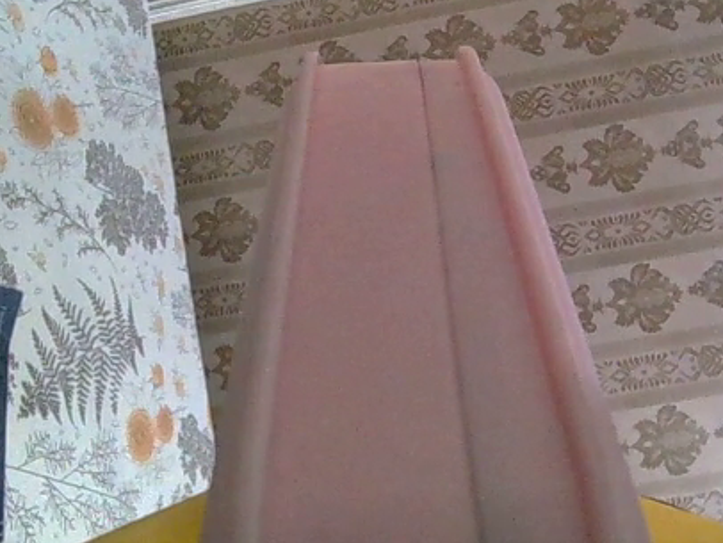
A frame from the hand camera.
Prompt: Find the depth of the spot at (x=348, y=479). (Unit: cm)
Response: 5.7

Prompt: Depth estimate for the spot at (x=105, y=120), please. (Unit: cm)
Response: 56.0

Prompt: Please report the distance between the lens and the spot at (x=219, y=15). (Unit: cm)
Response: 73.8

